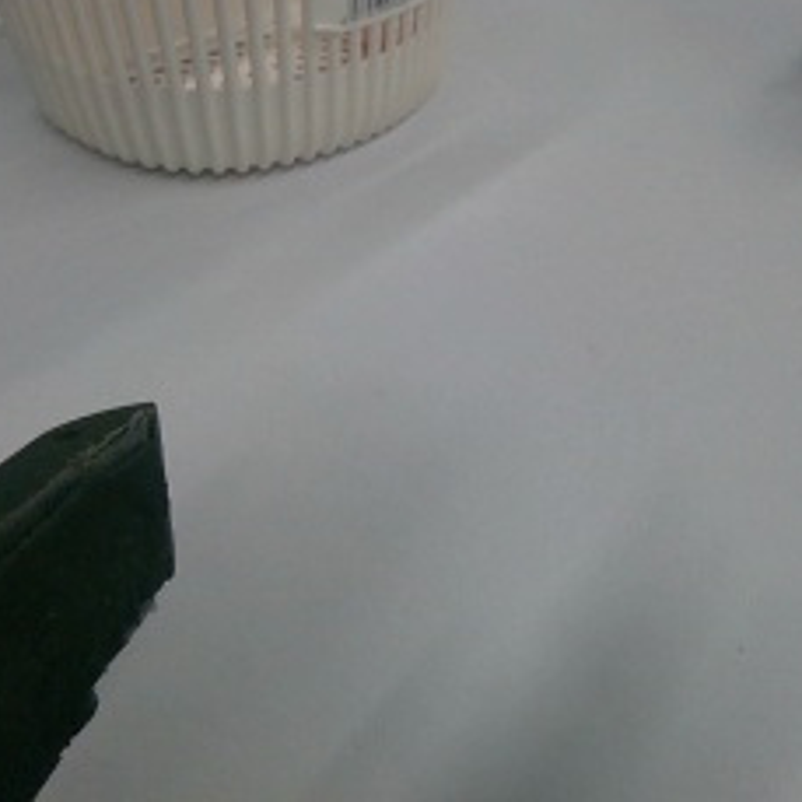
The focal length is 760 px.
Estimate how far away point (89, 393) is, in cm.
18.3
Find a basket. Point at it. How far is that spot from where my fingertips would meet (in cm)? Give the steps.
Where the fingertips would meet: at (534, 432), depth: about 11.4 cm
Basket: at (208, 64), depth: about 21.1 cm
Ahead = object depth - fingertip depth = 21.1 - 11.4 = 9.7 cm
Right of the fingertips: about -8.2 cm
Down from the fingertips: about -9.6 cm
Total distance = sqrt(ahead^2 + right^2 + down^2) = sqrt(9.7^2 + (-8.2)^2 + (-9.6)^2) = 15.9 cm
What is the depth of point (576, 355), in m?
0.209
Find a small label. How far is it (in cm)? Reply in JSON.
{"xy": [348, 1], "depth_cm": 21.6}
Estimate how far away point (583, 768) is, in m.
0.137
